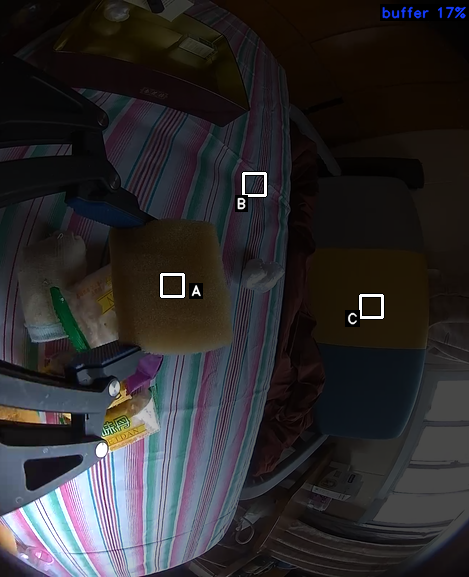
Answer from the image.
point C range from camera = 66.5 cm.
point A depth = 9.9 cm.
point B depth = 33.0 cm.
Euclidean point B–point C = 65.1 cm.
